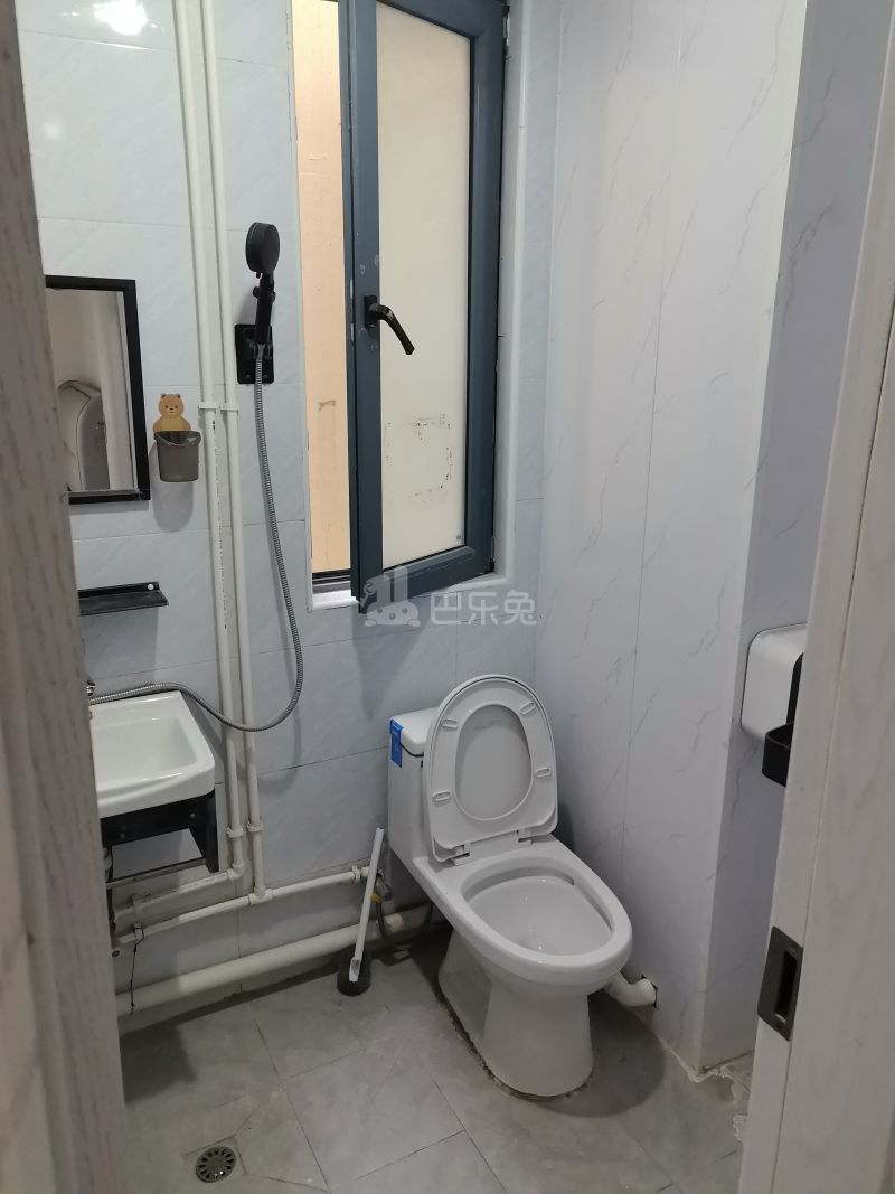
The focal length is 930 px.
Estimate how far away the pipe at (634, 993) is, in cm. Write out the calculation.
Opposite edges: (605, 991), (656, 999)
True size ≈ 12.3 cm
Apparent size = √((656 - 605)² + (999 - 991)²) = 52 px
Distance from the camera = focal length · true size / apparent size = 930 · 12.3 / 52 = 220.0 cm
